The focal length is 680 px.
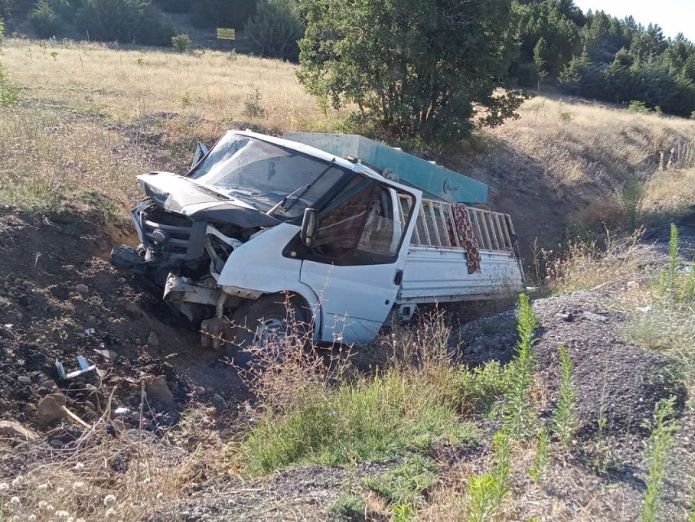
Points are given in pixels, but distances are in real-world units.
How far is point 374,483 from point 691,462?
6.25ft

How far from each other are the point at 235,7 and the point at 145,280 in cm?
5653

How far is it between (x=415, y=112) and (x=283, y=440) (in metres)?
12.3

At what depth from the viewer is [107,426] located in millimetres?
5228

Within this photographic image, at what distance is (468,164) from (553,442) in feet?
43.2

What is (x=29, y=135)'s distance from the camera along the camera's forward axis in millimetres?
9911

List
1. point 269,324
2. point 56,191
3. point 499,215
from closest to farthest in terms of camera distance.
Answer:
point 269,324, point 56,191, point 499,215

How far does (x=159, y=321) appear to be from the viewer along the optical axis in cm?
688

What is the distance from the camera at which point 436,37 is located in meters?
14.9

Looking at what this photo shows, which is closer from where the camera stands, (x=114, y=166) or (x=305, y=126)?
(x=114, y=166)

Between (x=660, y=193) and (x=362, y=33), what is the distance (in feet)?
27.4

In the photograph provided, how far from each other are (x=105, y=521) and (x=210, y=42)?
5474 centimetres

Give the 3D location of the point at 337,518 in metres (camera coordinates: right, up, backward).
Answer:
(-0.05, -1.32, -3.51)

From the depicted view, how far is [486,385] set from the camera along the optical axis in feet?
16.6

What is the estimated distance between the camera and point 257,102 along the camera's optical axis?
56.6 ft

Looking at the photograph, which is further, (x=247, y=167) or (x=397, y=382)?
(x=247, y=167)

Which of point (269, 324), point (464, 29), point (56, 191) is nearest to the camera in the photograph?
point (269, 324)

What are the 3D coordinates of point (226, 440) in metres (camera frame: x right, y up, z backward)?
(-0.91, -1.36, -5.20)

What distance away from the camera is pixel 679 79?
51.0 metres

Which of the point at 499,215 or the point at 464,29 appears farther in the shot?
the point at 464,29

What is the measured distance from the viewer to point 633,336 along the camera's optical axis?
18.7 ft

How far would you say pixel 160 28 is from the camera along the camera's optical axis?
51785 millimetres

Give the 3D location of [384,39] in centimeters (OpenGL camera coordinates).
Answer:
(79, 474, -1454)
